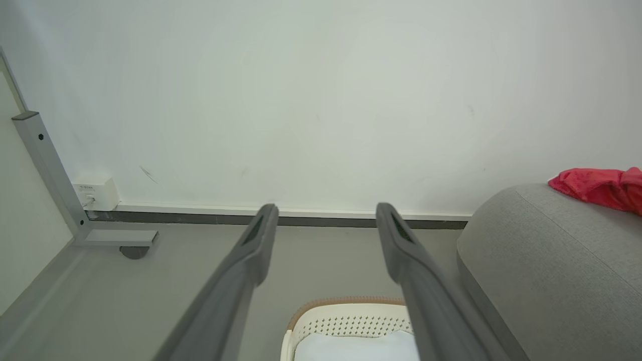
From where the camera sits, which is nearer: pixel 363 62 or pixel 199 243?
pixel 363 62

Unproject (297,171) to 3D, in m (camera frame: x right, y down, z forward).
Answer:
(-0.075, -0.058, 0.737)

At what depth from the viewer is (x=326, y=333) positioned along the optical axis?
1.614 ft

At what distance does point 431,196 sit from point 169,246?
849mm

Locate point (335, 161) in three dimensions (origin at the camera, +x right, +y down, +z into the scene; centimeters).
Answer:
(4.0, -8.8, 73.1)

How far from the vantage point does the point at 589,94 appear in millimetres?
689

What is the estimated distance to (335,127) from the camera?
0.67 m

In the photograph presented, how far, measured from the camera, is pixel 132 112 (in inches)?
23.50

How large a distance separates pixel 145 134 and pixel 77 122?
0.547 feet

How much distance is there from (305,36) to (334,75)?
0.11m

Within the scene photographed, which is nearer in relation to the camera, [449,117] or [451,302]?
[451,302]

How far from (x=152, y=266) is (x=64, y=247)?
0.20 meters

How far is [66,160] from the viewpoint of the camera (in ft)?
2.11

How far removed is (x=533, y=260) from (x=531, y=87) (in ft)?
1.66

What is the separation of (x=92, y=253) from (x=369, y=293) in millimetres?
772

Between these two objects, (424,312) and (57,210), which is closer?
(424,312)

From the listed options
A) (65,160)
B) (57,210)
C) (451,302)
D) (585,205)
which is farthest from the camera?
(65,160)

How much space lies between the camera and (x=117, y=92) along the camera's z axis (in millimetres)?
570

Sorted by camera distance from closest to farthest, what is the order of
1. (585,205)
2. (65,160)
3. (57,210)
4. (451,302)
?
(451,302), (585,205), (57,210), (65,160)

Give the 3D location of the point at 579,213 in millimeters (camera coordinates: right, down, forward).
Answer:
(498, 44, 453)

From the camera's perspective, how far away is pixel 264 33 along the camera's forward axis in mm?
541

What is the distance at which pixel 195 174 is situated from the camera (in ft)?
2.32

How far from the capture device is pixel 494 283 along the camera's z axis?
0.54 metres
